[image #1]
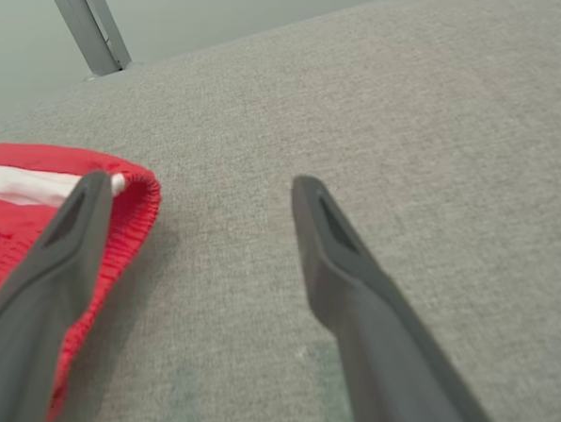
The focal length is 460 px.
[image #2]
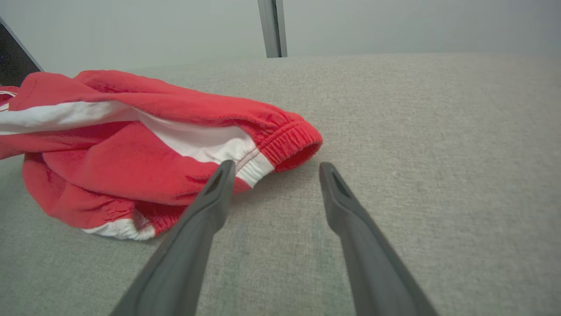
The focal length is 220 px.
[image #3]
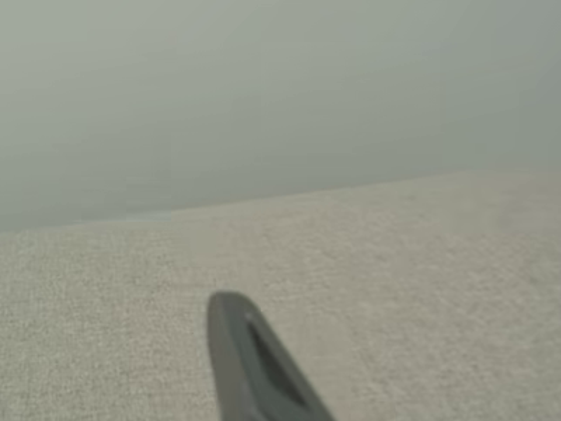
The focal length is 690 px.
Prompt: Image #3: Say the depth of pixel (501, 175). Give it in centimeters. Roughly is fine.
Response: The camera is 48 centimetres from pixel (501, 175).

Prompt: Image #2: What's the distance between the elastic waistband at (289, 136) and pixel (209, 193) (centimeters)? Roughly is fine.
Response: Best guess: 6 centimetres.

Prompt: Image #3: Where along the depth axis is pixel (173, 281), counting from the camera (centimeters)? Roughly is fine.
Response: Close to 34 centimetres.

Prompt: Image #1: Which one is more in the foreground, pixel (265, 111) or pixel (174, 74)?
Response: The nearer one is pixel (265, 111).

